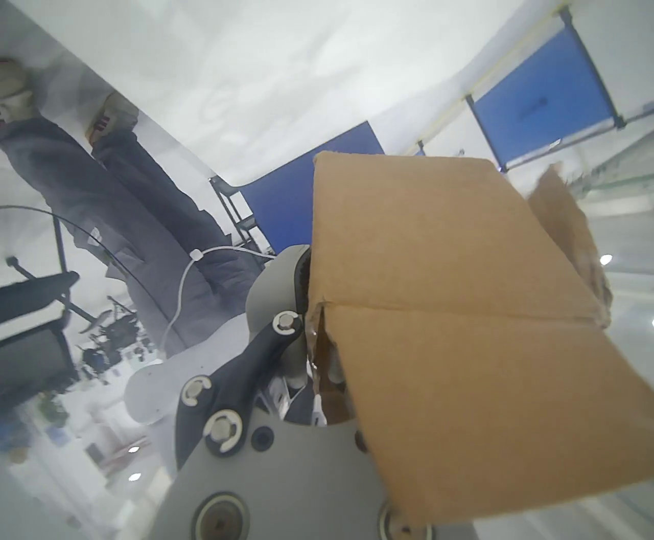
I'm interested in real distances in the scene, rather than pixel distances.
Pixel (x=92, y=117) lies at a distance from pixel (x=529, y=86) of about 376.9 cm.
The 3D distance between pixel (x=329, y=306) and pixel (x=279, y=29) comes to 28.1 cm.
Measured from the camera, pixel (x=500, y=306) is 7.7 cm away.
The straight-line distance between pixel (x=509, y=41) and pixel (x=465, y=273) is 368.4 cm.
